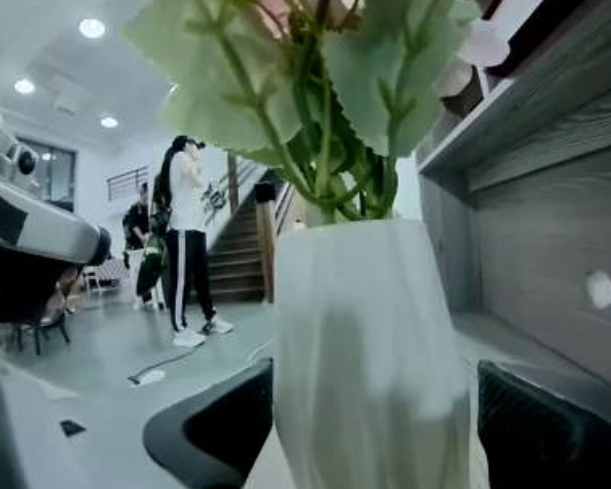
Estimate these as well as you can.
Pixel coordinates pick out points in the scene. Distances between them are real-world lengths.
As the crow flies, the spot at pixel (547, 363) to the spot at pixel (458, 241) is 31.3 centimetres.
As the crow flies, the spot at pixel (371, 147) to the spot at pixel (461, 118) is 54.6 centimetres.
As the crow flies, the spot at pixel (516, 76) to the spot at pixel (349, 160) is 20.0 centimetres.
The depth of the spot at pixel (349, 160) is 9.0 centimetres.
